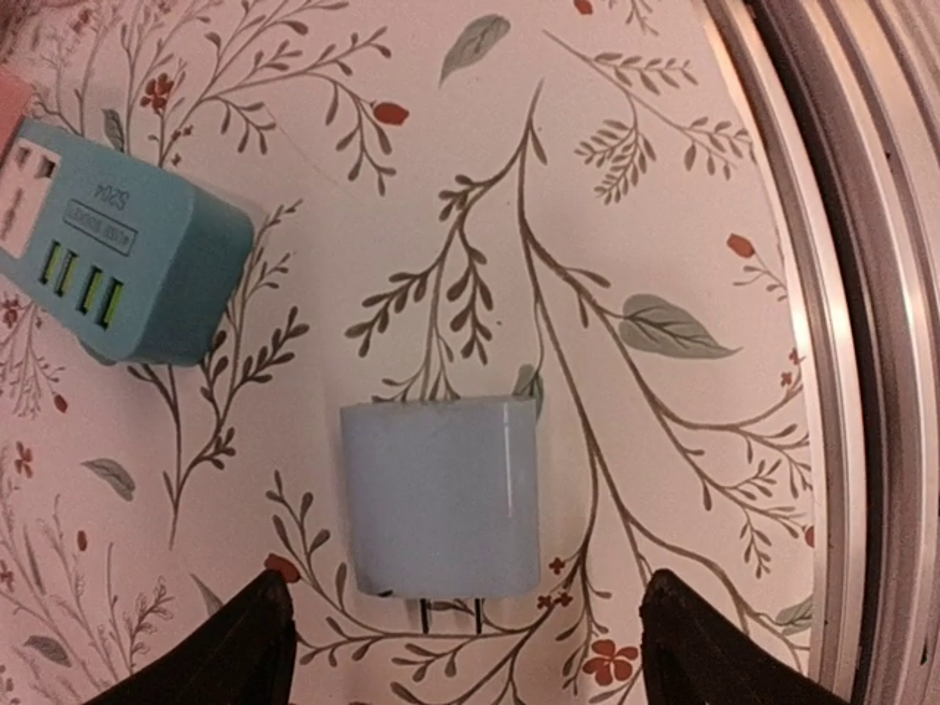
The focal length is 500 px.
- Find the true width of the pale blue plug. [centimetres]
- 4.2 cm
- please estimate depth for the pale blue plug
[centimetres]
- 9.8 cm
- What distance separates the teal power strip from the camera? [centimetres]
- 10.3 cm
